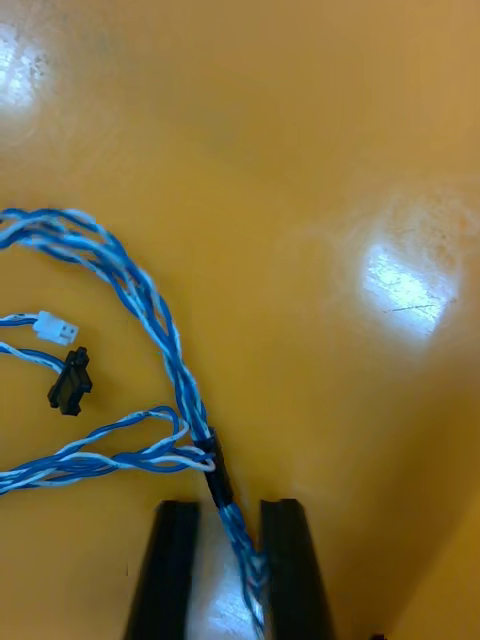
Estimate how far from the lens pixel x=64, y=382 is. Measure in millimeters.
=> 87 millimeters.
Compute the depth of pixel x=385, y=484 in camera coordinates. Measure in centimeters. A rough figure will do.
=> 11 centimeters.
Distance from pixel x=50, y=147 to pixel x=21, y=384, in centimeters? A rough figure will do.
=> 5 centimeters.
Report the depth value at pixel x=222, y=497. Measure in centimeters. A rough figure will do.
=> 10 centimeters.
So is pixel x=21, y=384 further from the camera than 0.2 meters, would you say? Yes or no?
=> No.
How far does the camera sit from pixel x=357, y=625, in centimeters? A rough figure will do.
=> 12 centimeters.
